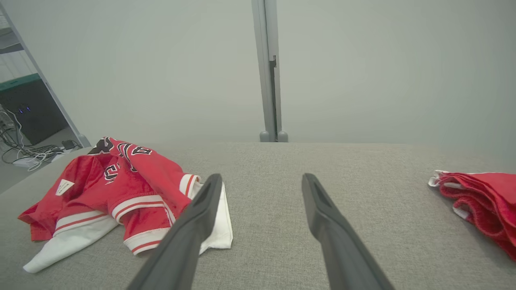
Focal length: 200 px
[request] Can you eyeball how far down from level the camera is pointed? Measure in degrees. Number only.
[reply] 28
